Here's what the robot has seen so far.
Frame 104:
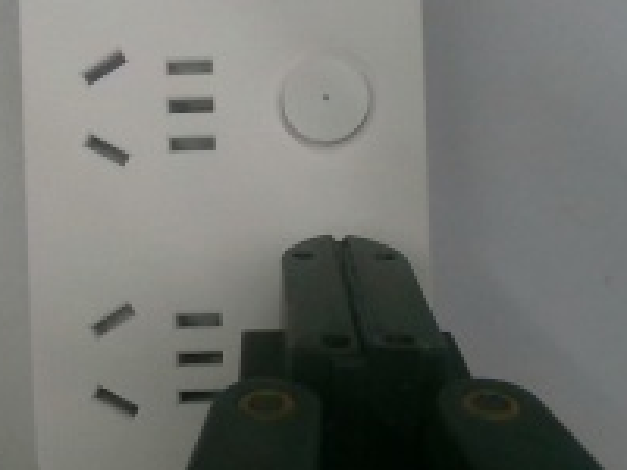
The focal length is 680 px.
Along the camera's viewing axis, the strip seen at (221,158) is 0.113 metres out.
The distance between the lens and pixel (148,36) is 0.112 metres.
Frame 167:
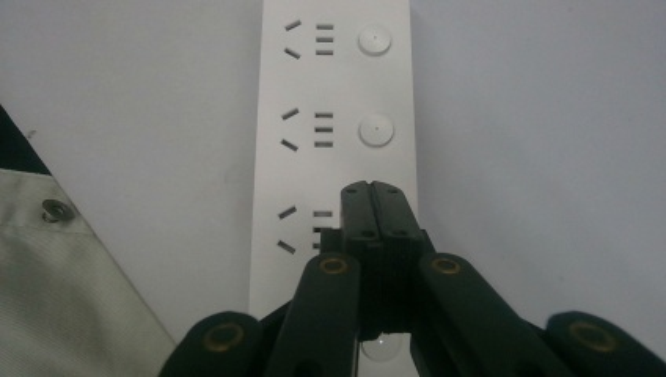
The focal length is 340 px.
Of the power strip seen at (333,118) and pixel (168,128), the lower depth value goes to the power strip seen at (333,118).
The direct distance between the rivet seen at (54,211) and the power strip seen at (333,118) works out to 0.170 metres.
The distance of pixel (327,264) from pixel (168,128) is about 0.139 metres.
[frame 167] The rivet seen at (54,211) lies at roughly 0.192 metres from the camera.
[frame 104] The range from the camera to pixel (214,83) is 0.112 metres.
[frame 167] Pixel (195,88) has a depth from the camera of 0.179 metres.
